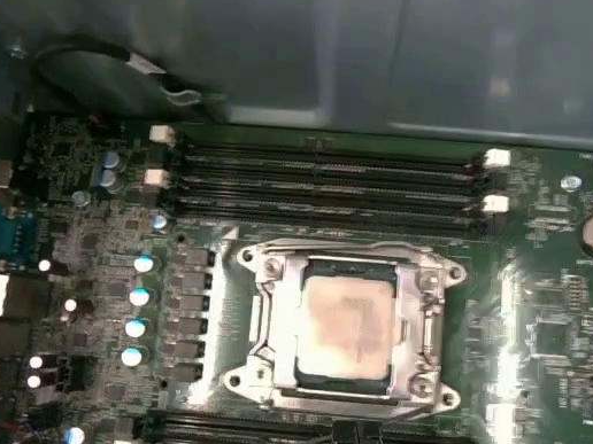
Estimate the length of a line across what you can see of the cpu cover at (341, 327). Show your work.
True size ≈ 8.4 cm
Edge pixels: (250, 323), (442, 333)
Size in the image = sqrt((442 - 250)^2 + (333 - 323)^2) = 192 px
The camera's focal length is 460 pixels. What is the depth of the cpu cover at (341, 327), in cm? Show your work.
Depth = focal length * true size / size in the image = 460 * 8.4 / 192 = 20.1 cm
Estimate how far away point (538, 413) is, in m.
0.20
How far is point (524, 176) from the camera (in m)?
0.21
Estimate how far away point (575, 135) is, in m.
0.20
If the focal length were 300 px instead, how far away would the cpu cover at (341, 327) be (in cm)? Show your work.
Depth = focal length * true size / size in the image = 300 * 8.4 / 192 = 13.1 cm
